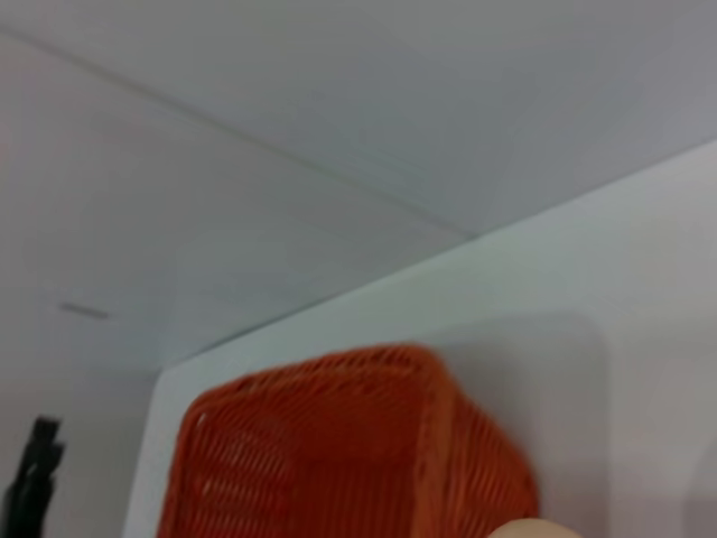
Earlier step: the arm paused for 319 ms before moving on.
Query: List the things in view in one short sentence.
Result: An orange-red woven basket, a dark object at the left edge, a rounded beige object at the bottom edge, and pale plain surfaces are in view.
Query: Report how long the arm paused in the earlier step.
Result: 319 ms
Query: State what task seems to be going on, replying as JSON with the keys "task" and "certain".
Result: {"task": "possibly placing something into or taking something from a container, though no such action is clearly shown", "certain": false}
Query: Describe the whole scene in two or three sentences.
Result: An orange-red woven basket with an open top sits at the bottom of the view against plain, pale grey-white surfaces. A dark object pokes in at the lower left edge, and a rounded, pale beige object shows at the bottom edge. The picture is somewhat blurry and tilted.
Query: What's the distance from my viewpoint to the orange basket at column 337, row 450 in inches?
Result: 18 inches
